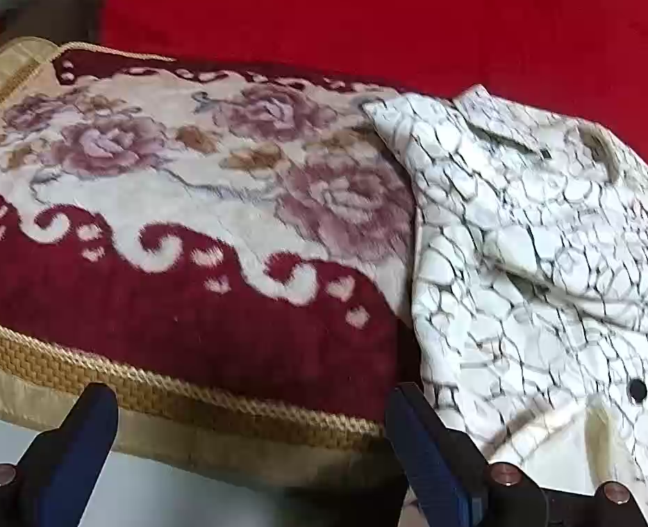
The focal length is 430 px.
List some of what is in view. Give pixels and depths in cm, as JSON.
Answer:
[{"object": "coat", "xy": [564, 284], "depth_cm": 28.3}]

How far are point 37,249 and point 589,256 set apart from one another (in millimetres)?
455

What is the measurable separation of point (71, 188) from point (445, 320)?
1.140 feet

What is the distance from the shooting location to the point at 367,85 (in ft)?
1.817

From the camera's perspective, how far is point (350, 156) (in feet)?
1.386

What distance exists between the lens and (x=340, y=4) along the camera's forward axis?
1.918ft

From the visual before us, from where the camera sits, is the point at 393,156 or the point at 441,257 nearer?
the point at 441,257

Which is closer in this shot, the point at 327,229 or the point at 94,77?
the point at 327,229

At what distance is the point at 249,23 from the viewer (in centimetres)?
58.8

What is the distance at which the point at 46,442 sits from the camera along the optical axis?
0.235ft

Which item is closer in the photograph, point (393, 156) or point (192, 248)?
point (192, 248)

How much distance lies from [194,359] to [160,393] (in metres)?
0.041

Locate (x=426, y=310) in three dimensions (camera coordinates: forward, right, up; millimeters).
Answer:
(284, 71, -31)

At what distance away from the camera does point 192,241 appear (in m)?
0.328

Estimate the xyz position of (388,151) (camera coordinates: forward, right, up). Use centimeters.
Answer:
(42.8, 6.9, 11.5)

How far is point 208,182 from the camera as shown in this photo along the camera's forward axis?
37.4cm

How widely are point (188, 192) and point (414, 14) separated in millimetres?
486

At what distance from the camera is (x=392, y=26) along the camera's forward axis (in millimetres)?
590
